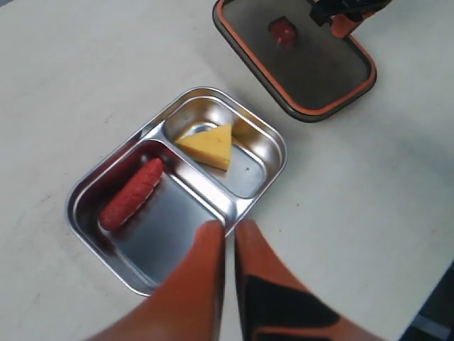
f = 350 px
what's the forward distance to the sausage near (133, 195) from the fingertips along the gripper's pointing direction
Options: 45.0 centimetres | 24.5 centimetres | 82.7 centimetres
24.5 centimetres
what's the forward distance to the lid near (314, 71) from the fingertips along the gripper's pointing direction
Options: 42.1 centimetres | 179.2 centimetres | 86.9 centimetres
42.1 centimetres
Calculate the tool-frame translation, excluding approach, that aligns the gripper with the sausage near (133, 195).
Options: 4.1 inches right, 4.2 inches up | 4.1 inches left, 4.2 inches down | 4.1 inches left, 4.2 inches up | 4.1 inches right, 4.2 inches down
4.1 inches left, 4.2 inches down
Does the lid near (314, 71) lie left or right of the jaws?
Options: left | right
right
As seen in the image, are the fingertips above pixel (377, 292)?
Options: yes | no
yes
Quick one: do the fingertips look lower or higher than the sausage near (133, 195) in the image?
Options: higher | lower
lower
